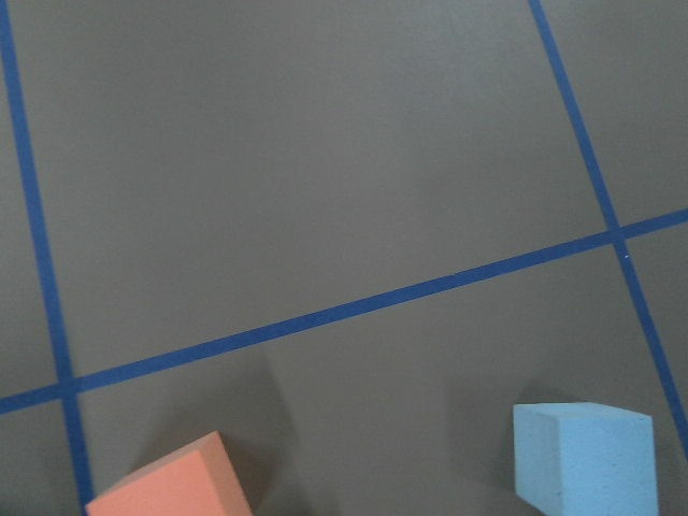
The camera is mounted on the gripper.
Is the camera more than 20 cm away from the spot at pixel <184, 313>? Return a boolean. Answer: True
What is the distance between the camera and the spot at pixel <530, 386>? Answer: About 35.1 cm
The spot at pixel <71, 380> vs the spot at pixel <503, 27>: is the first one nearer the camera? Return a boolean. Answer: True
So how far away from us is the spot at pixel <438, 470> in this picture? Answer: About 33.6 cm
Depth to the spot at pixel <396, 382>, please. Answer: About 34.2 cm
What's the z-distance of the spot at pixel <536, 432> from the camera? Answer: About 31.5 cm
